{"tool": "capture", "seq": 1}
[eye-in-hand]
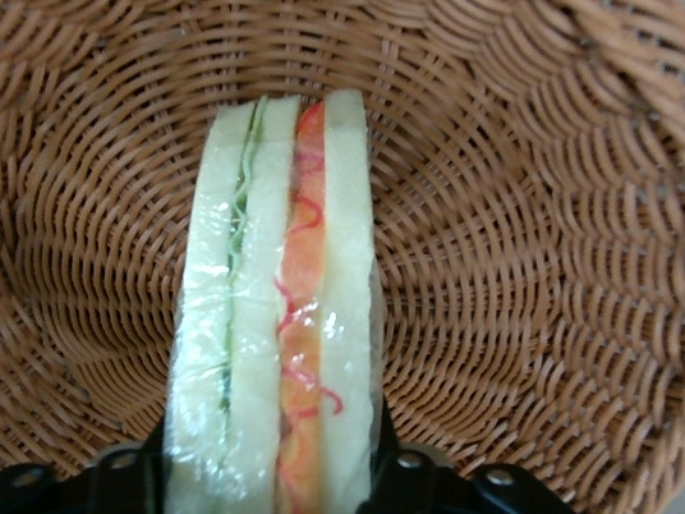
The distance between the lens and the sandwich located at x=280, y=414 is 11.8 cm.
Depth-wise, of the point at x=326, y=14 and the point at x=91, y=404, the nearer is the point at x=326, y=14.
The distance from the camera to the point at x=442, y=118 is 16.5 cm.
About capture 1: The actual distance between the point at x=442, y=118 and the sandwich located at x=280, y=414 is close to 10.7 cm.
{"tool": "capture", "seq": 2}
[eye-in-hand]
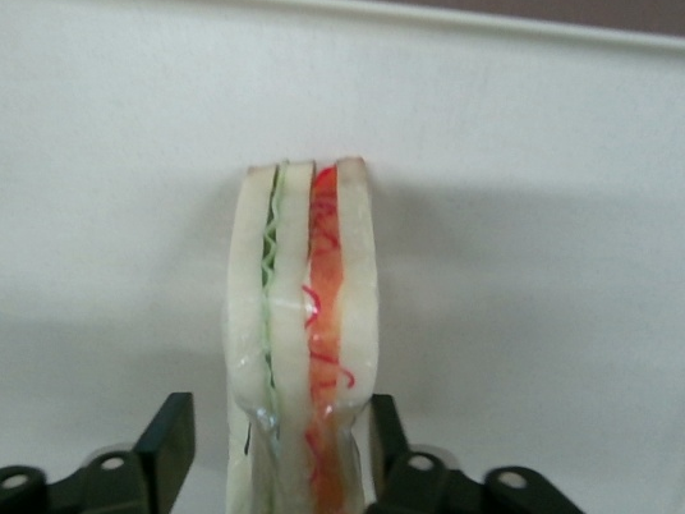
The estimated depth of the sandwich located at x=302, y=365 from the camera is 13.9 cm.
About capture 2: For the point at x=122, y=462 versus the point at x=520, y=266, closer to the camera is the point at x=122, y=462.
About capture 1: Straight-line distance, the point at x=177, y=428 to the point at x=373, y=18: 13.2 cm.
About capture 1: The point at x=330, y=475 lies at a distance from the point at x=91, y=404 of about 16.4 cm.
